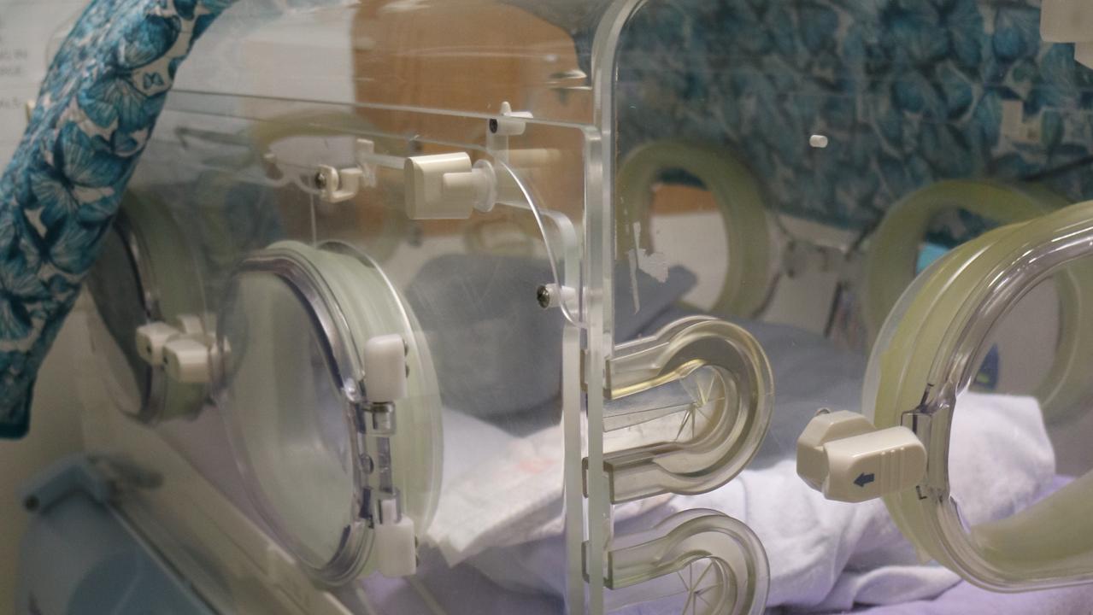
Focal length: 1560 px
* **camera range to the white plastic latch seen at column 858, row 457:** 68cm
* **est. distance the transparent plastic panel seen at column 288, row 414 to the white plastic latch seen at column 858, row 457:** 39cm
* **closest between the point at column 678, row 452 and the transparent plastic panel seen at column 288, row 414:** the point at column 678, row 452
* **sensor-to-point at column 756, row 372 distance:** 71cm
